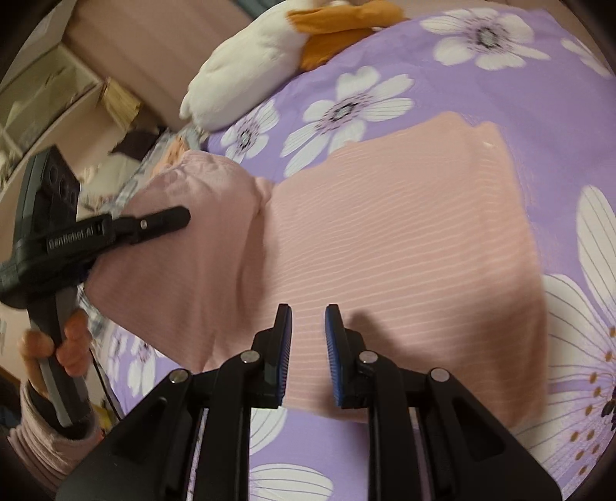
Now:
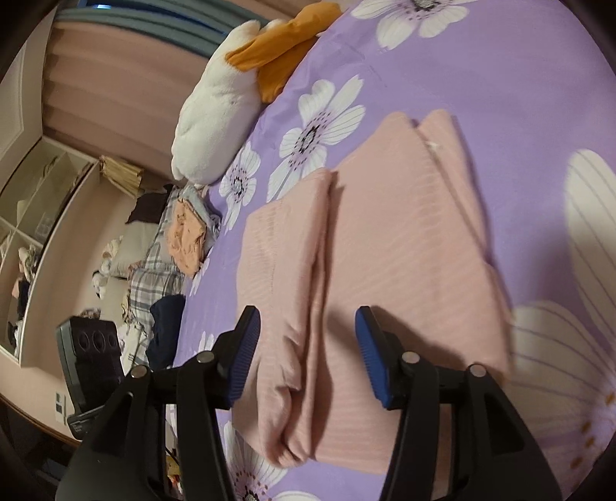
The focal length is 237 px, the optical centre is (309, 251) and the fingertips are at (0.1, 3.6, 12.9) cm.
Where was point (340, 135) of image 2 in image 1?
[383, 116]
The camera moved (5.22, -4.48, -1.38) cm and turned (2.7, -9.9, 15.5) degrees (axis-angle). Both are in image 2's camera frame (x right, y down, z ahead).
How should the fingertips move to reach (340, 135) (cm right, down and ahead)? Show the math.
Match in image 1: (383, 116)
Lens distortion: too large to triangulate
Depth ≈ 26.6 cm
Right of the camera ≈ 3.8 cm
Down from the camera ≈ -14.4 cm
From the fingertips = (right, down, depth) - fingertips = (3.8, -14.4, 26.6) - (0.1, 3.6, 12.9) = (3.7, -18.0, 13.7) cm
If I closed now, would that point be between the fingertips? no
